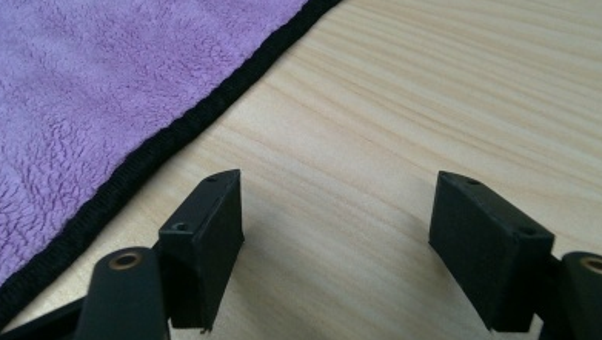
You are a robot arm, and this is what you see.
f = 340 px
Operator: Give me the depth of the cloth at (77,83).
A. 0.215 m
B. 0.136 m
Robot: B.
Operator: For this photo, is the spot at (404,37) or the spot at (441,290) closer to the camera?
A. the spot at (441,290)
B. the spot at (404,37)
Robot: A.
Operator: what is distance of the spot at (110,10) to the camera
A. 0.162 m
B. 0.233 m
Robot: A.
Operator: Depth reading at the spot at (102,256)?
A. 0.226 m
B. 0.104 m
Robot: B.
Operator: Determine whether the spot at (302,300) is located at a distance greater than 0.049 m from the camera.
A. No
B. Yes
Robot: B.
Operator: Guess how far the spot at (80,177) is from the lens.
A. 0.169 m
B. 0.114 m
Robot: B.
